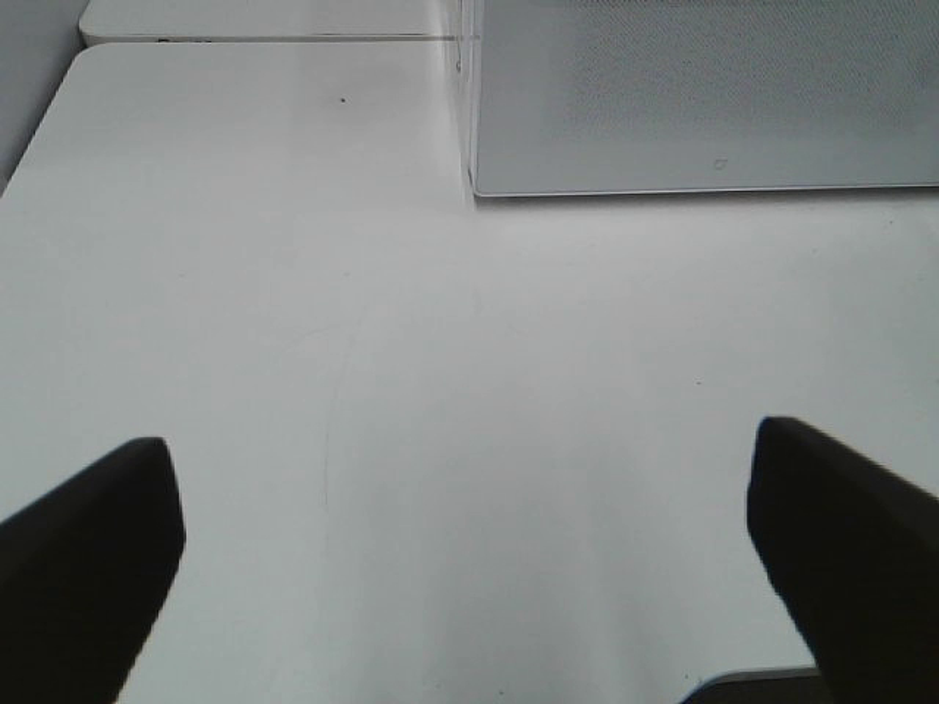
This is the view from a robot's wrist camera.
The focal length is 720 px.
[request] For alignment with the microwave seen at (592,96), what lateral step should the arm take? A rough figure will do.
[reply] 9 centimetres to the right.
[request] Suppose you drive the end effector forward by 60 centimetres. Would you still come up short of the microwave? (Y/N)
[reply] N.
